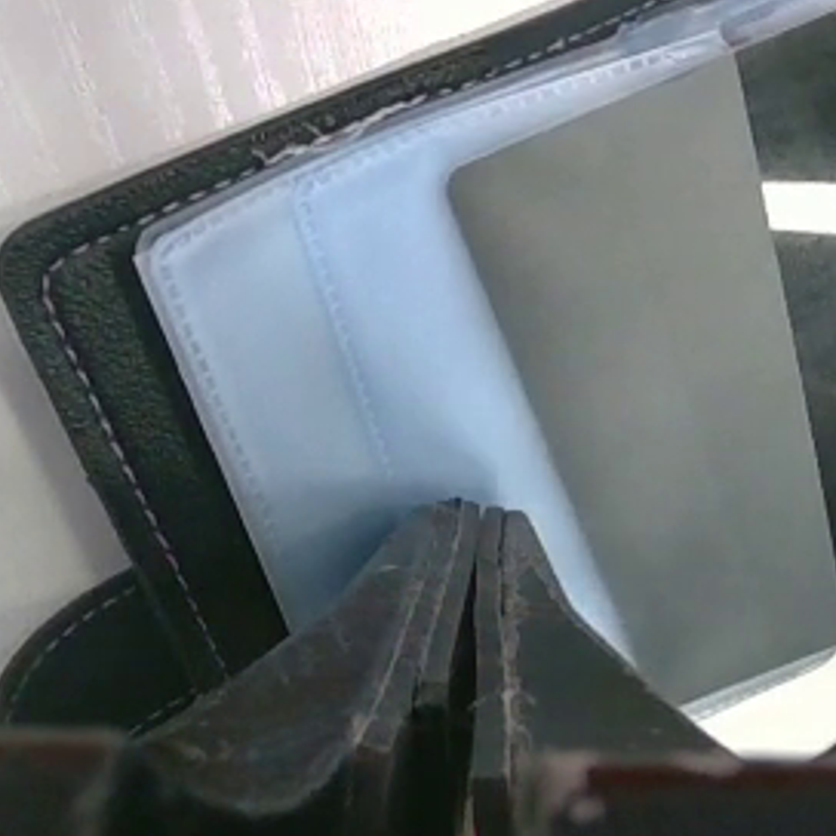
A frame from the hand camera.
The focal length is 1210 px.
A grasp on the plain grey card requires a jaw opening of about 3.3 cm.
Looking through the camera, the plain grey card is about 14.2 cm away.
